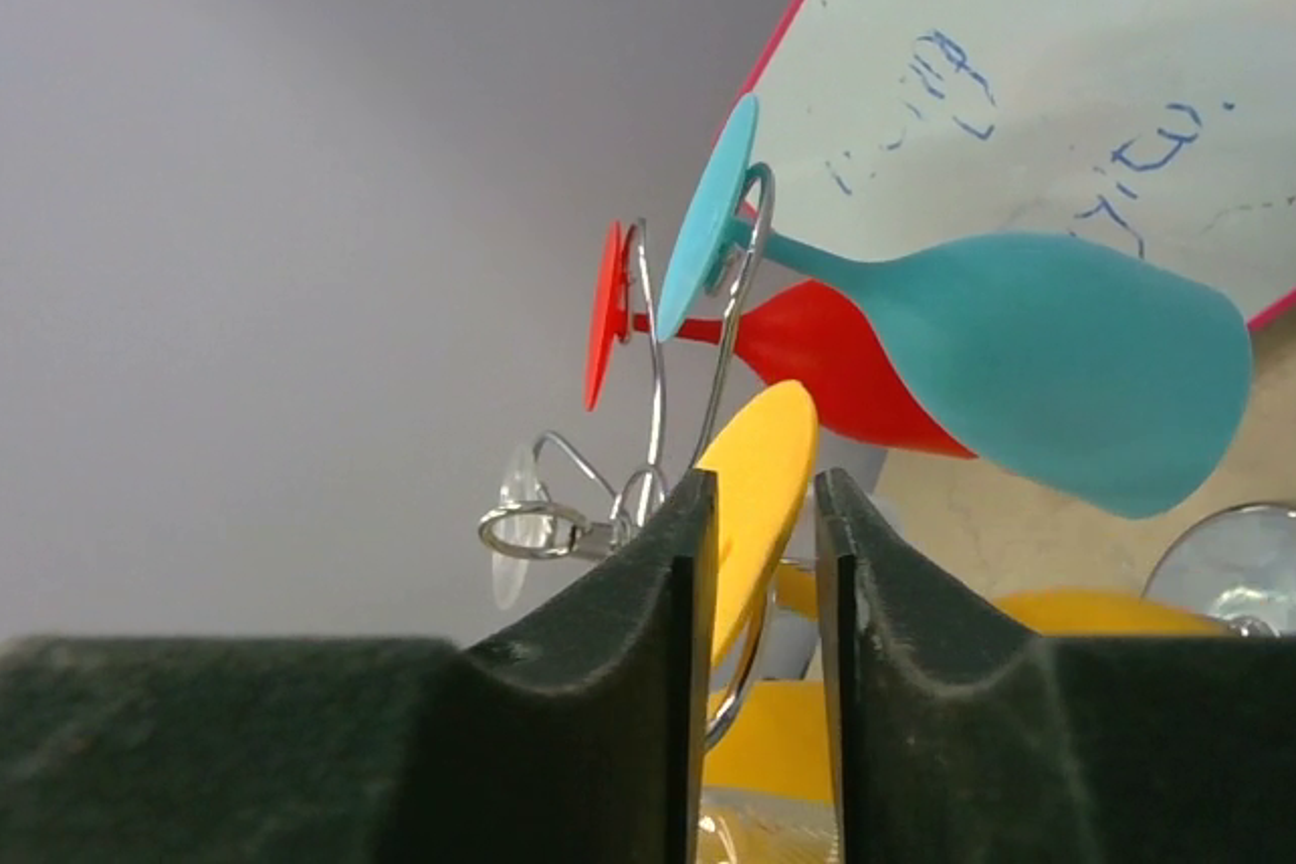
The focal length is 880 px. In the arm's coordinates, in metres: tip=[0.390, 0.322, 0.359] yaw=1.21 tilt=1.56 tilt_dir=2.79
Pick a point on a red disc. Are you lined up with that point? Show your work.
Red disc: pixel (606, 330)
Spot straight below the gripper: (799, 492)
Offset right in the picture ≈ -0.130 m
Offset up in the picture ≈ 0.139 m
Picture right, in the arm's axes = (cos(yaw), sin(yaw)) = (cos(1.21), sin(1.21)) = (0.353, 0.936)
Picture up, in the arm's axes = (-sin(yaw), cos(yaw)) = (-0.936, 0.353)
Move = offset right * picture right + offset up * picture up = -0.130 * (0.353, 0.936) + 0.139 * (-0.936, 0.353) = (-0.176, -0.073) m
New position = tip + move = (0.390, 0.322) + (-0.176, -0.073) = (0.214, 0.249) m
Length of the move = sqrt((-0.176)^2 + (-0.073)^2) = 0.191 m
Lined up (within 0.02 m)? 0.191 >= 0.02, so no
